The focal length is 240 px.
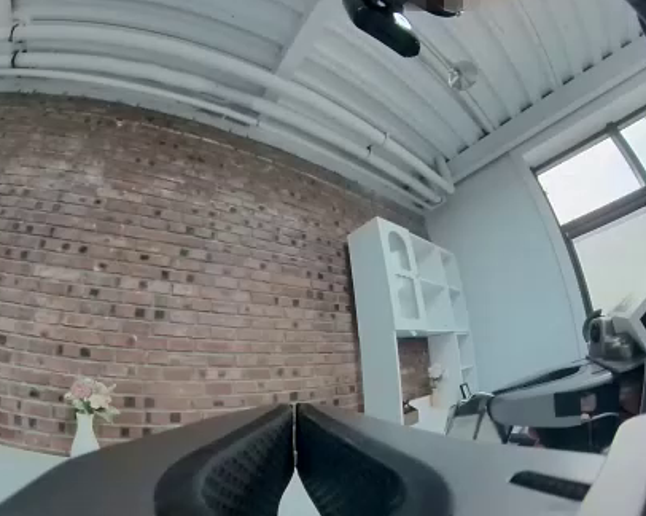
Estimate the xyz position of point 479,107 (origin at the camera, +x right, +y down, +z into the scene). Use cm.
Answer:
(157.0, -151.1, 205.4)

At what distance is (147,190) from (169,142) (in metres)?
0.387

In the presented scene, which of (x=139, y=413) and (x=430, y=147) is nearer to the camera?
(x=139, y=413)

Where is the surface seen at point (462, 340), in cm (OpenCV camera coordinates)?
(117.3, 65.1, 181.6)

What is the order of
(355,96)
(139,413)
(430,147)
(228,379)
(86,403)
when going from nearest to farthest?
1. (86,403)
2. (139,413)
3. (228,379)
4. (355,96)
5. (430,147)

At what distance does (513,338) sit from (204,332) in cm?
229.4

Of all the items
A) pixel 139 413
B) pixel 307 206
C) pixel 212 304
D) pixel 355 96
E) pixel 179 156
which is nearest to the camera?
pixel 139 413

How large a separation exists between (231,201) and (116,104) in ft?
3.342

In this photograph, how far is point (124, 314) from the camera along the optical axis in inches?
30.33

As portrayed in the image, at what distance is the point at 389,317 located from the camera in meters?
1.269

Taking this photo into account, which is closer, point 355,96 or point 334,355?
point 334,355

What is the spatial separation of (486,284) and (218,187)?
2297 millimetres

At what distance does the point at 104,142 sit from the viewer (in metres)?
0.952

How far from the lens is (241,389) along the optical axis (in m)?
0.941

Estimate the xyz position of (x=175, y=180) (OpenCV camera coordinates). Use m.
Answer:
(-0.778, -0.437, 1.142)

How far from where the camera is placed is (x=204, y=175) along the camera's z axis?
1.262 meters

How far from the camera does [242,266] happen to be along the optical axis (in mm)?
1190

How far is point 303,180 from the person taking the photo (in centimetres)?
175.8

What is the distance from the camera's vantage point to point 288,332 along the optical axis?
3.949 feet

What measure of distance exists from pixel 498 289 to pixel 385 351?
1.428 metres

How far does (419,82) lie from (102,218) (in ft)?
8.042

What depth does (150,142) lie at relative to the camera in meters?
1.127

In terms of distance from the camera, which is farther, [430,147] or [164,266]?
[430,147]
